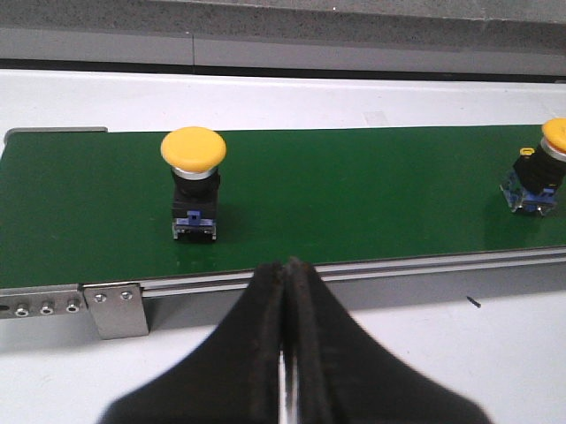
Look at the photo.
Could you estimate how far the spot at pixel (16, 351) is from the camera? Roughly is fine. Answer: 0.31m
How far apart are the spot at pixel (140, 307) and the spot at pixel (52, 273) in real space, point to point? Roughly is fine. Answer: 0.06m
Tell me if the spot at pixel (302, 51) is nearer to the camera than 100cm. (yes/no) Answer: Yes
